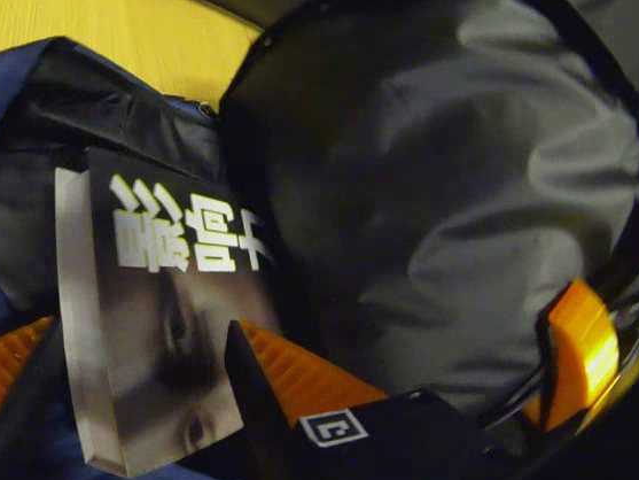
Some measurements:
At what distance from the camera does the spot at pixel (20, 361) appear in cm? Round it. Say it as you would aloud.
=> eight centimetres
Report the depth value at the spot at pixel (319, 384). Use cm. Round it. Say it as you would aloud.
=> eleven centimetres
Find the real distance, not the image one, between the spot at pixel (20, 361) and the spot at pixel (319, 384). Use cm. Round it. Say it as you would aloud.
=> ten centimetres
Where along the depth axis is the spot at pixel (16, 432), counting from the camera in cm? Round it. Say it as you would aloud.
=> six centimetres
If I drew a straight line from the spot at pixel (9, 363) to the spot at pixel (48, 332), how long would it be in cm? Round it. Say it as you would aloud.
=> three centimetres
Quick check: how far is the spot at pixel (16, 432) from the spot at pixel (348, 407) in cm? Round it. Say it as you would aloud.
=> nine centimetres
